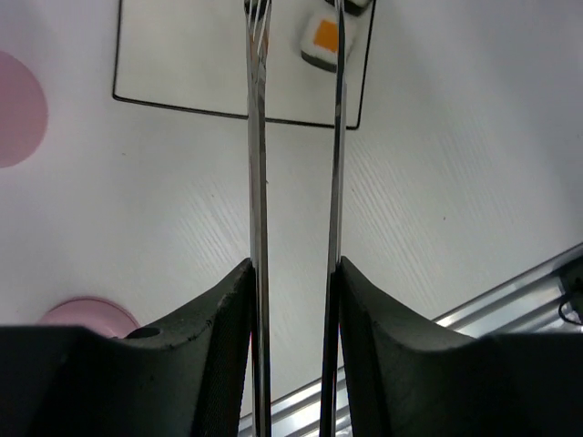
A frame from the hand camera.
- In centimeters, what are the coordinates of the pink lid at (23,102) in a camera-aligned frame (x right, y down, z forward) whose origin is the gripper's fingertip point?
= (-22.7, -11.7, 14.6)
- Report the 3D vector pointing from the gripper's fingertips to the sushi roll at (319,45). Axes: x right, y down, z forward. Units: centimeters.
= (2.0, -16.3, 14.4)
